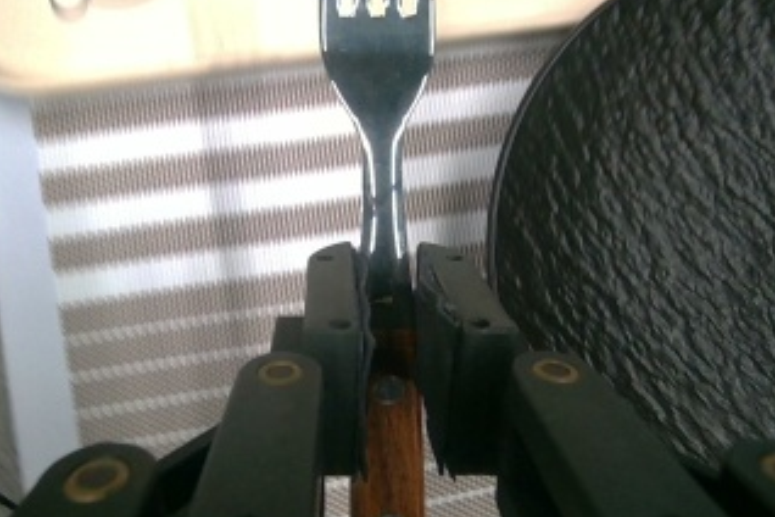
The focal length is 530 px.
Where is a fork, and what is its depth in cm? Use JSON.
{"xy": [376, 47], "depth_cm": 10.8}
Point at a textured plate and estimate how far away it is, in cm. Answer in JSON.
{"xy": [673, 210], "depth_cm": 18.9}
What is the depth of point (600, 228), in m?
0.184
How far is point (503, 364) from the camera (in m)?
0.078
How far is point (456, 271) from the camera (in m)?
0.095
